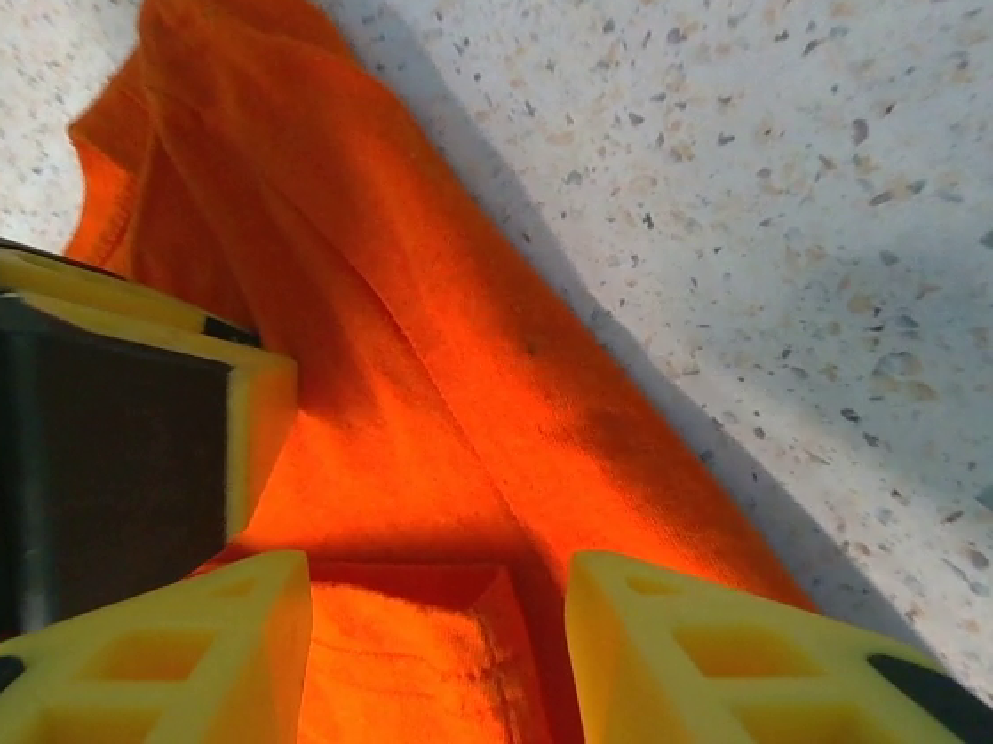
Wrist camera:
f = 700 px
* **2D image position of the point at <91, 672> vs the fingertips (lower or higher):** Lower.
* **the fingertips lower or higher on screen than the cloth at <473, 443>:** Lower.
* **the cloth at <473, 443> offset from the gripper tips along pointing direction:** 1.7 inches.
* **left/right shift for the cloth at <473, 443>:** 0.3 inches to the right.
